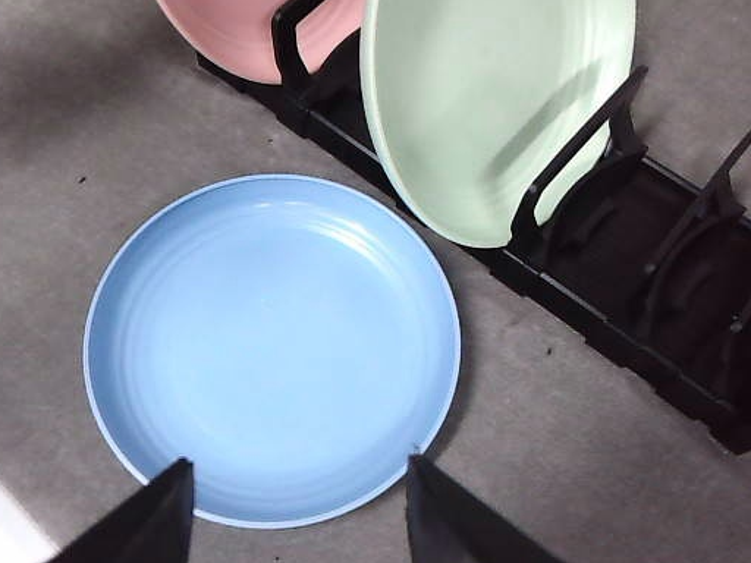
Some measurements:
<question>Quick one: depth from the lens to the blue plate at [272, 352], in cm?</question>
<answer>~37.0 centimetres</answer>
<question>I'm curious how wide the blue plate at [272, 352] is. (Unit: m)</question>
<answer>~0.197 metres</answer>
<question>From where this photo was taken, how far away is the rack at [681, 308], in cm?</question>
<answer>~36.1 centimetres</answer>
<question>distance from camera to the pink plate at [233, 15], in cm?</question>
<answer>~40.4 centimetres</answer>
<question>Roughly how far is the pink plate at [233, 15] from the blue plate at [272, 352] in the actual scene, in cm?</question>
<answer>~20.8 centimetres</answer>
